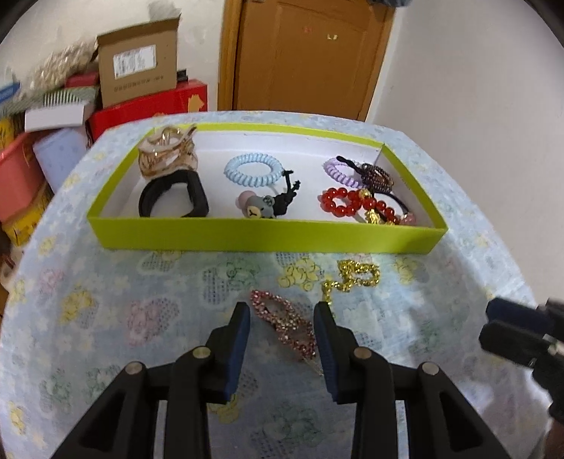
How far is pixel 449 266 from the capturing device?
173mm

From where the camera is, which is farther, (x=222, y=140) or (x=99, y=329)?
(x=222, y=140)

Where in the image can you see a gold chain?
[354, 278]

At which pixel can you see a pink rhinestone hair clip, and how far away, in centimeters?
(284, 324), 12.1 centimeters

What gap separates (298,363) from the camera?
108 mm

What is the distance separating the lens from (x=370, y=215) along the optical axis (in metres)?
0.176

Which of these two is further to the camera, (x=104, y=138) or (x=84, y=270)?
(x=104, y=138)

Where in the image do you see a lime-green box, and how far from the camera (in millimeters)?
(269,237), 144 millimeters

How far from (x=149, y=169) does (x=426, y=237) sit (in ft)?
0.750

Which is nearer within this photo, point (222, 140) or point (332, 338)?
point (332, 338)

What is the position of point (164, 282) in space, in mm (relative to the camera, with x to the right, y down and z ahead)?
(-74, 32, 129)

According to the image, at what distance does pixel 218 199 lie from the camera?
187mm

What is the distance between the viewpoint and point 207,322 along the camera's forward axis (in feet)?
0.384

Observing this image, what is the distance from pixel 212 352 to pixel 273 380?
4.5cm

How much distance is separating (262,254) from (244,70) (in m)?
0.890

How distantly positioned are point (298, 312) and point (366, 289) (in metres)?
0.052

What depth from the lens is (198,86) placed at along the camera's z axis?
610 mm

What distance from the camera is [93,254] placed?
132 mm

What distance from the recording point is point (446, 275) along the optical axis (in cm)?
16.5

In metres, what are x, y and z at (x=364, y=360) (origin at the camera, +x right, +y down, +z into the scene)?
(0.029, 0.045, 0.067)
